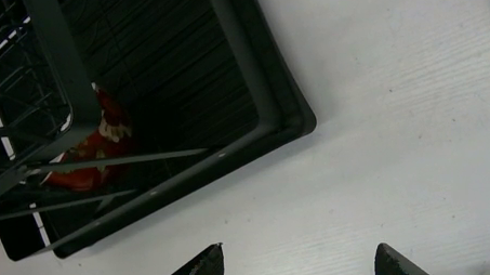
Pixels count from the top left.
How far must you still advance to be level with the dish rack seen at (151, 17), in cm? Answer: 38.3 cm
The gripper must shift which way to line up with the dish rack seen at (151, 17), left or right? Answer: Left
